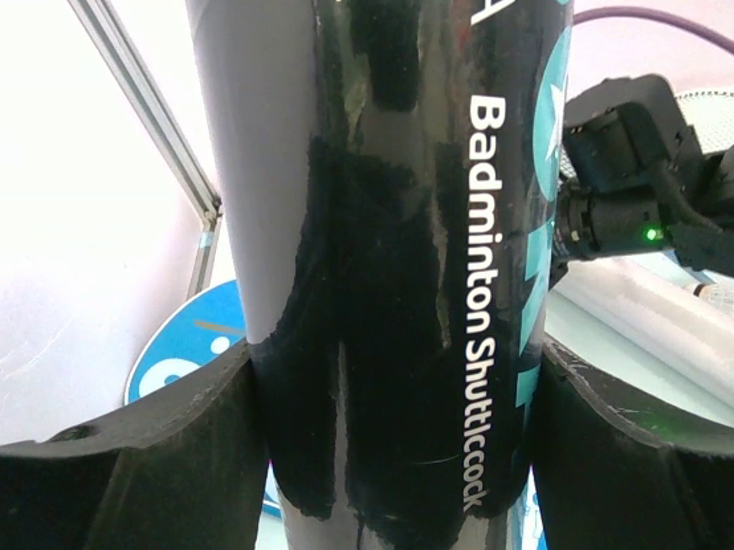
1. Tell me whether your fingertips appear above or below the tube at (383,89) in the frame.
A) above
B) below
B
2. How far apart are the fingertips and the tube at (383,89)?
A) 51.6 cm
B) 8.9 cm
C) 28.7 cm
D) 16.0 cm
B
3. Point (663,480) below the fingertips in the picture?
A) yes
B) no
A
